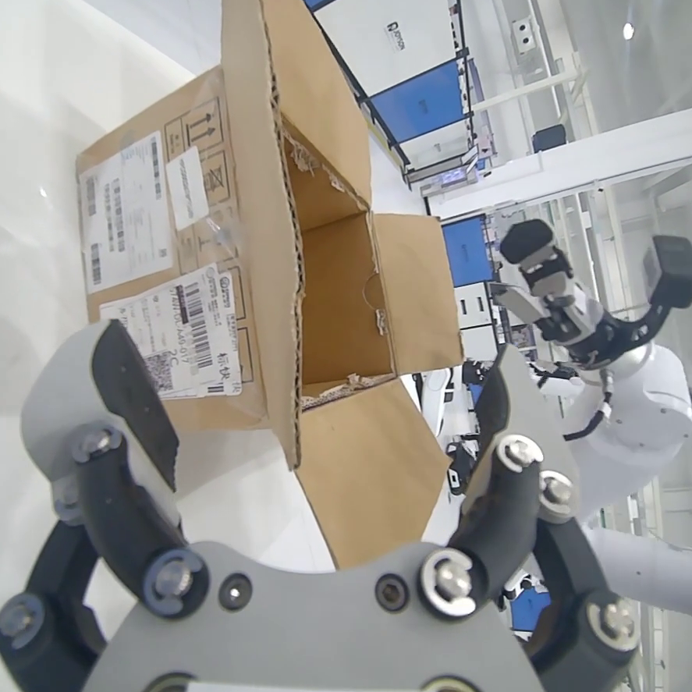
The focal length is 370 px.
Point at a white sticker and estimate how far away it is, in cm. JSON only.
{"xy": [123, 196], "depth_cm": 27.1}
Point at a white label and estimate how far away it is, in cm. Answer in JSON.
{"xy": [182, 325], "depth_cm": 24.3}
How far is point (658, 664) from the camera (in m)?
5.674
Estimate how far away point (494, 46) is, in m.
5.794
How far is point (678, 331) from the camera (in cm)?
655.2
